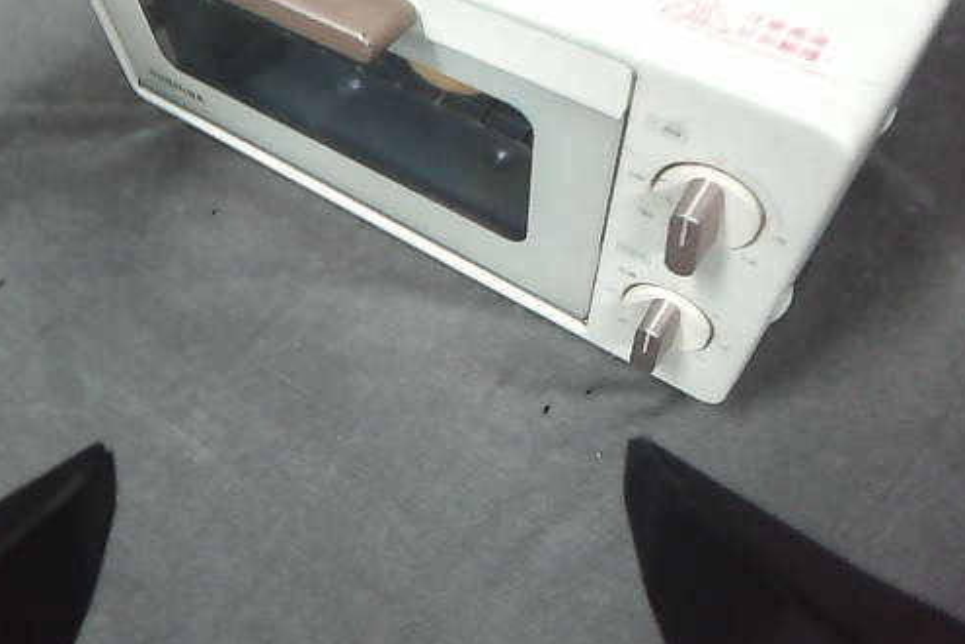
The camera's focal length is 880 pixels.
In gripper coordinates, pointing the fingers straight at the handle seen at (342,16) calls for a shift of 1 cm to the left and 4 cm up.
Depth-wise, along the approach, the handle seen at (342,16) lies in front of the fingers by 20 cm.
